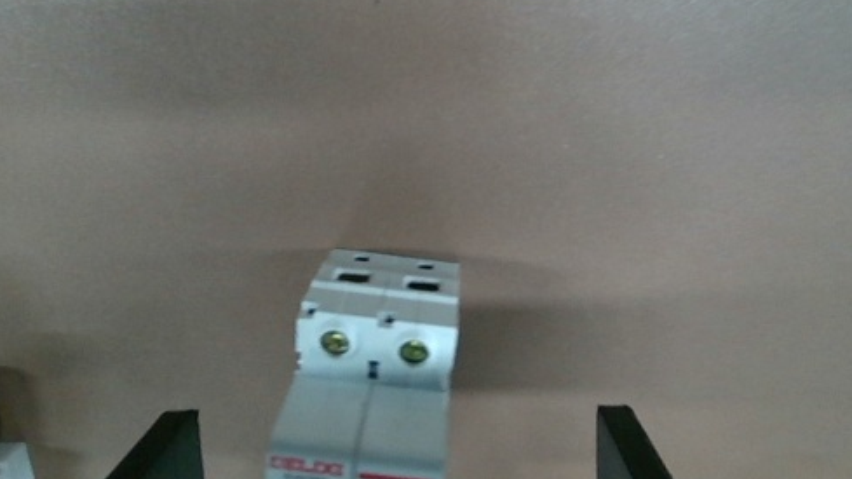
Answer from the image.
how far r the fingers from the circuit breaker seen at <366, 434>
I estimate 19 millimetres.
